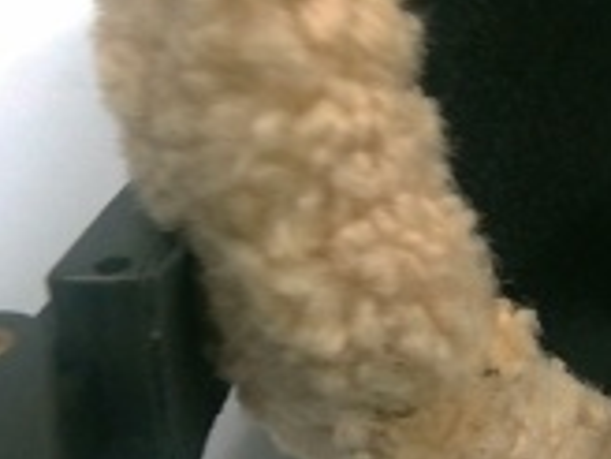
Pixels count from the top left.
Operator: Compute the norm of the vector from point (x=404, y=214) to point (x=87, y=292). (in millimetres) Answer in JSON.
Robot: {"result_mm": 29}
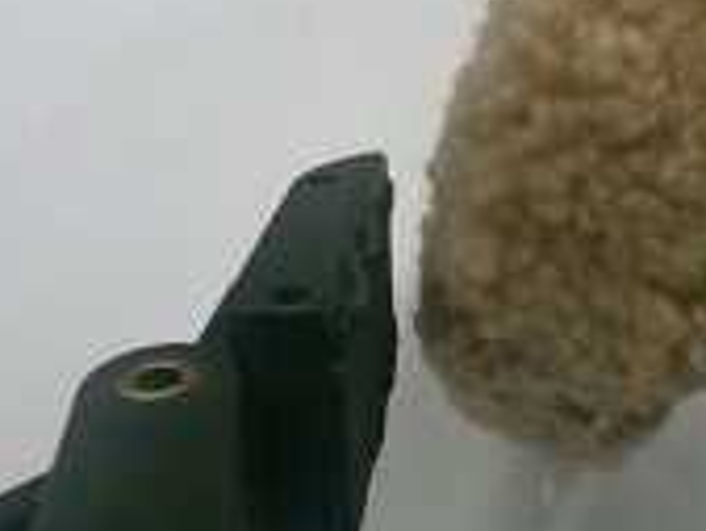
Operator: Compute the norm of the vector from point (x=490, y=503) to point (x=60, y=177). (in millimetres) Answer in JSON.
Robot: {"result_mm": 123}
